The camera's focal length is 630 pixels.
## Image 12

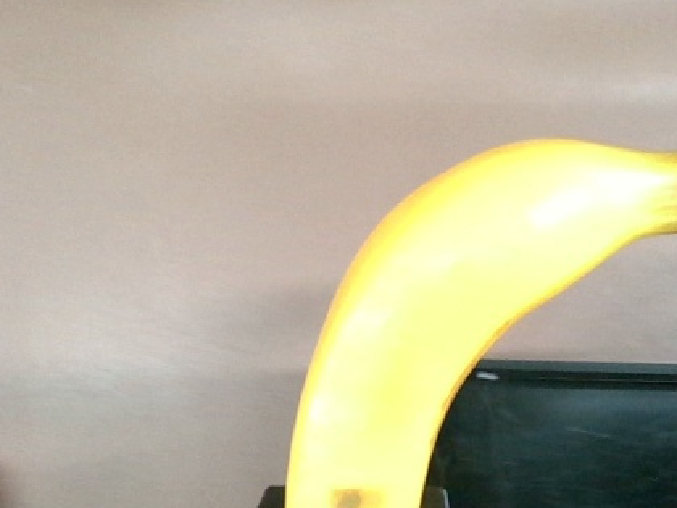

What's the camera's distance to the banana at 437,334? 12.4 cm.
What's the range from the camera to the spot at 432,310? 12.3 cm.
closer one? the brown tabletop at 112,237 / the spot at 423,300 The spot at 423,300.
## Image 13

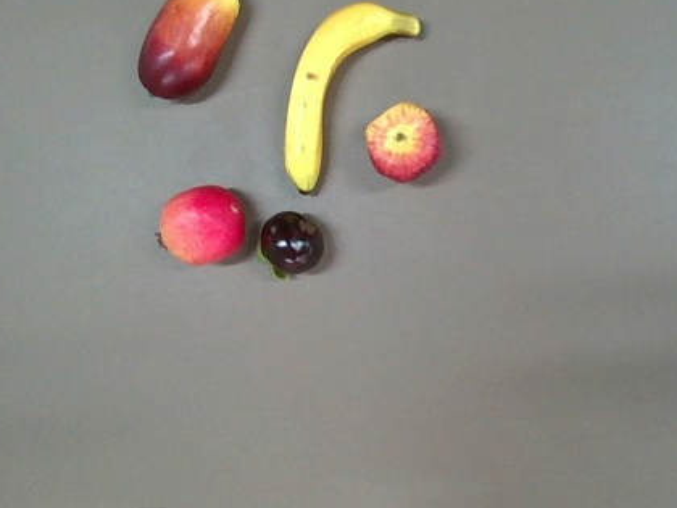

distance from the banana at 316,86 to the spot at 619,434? 45.2 cm.
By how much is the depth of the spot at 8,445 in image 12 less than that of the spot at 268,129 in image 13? 27.2 cm.
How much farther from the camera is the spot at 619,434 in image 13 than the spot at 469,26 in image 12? 23.2 cm.
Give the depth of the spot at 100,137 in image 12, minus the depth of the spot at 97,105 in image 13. -28.2 cm.
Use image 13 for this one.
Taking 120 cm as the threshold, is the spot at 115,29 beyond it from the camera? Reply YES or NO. NO.
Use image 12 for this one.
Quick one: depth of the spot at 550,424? 32.1 cm.
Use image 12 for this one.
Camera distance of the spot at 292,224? 36.4 cm.
